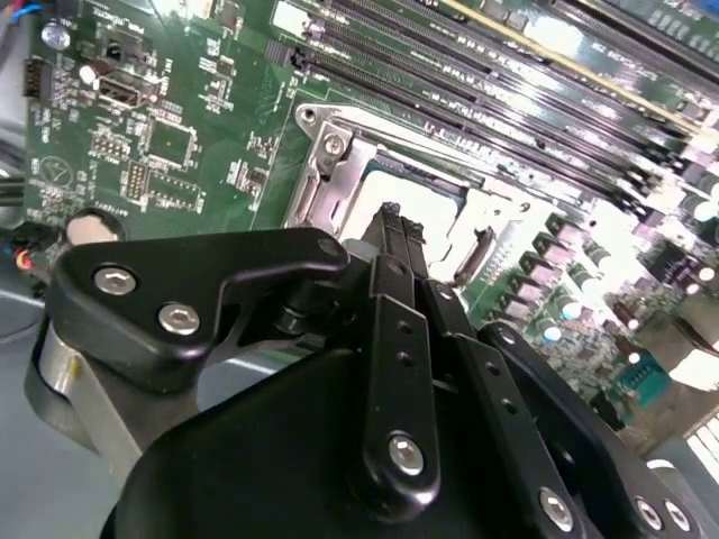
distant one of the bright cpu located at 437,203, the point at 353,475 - the bright cpu located at 437,203
